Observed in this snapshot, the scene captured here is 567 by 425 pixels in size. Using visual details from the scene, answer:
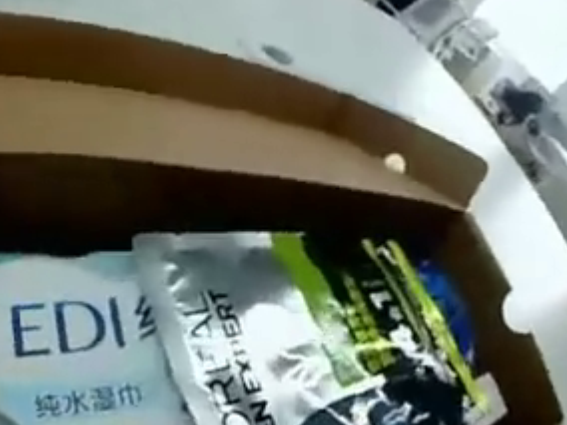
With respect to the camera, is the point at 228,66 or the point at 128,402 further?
the point at 228,66

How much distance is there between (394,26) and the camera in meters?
1.05

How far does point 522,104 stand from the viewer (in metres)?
4.20

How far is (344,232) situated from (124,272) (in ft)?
0.39

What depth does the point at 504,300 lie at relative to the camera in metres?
0.23

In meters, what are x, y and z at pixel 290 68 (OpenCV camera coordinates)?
(0.010, -0.166, 0.471)

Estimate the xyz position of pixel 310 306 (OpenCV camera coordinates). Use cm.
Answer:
(1.1, 3.7, 16.7)

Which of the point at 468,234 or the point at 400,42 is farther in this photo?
the point at 400,42

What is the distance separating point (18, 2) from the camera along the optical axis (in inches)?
11.80

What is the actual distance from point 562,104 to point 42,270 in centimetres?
553.3

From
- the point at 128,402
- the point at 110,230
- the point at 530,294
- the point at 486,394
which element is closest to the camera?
the point at 128,402

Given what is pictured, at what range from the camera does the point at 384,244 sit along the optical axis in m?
0.23

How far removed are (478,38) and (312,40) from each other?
4.70 metres

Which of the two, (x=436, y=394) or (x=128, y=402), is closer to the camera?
(x=128, y=402)

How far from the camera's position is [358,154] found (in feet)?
1.03

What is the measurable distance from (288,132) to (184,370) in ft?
0.69

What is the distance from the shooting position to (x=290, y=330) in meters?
0.15

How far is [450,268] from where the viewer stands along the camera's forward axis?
0.26 m

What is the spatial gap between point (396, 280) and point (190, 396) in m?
0.13

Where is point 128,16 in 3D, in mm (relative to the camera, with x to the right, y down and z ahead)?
(-147, -198, 369)

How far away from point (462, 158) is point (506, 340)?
0.13 metres

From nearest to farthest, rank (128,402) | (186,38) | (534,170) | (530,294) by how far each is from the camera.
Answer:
(128,402), (186,38), (530,294), (534,170)

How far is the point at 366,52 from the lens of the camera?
2.277 ft
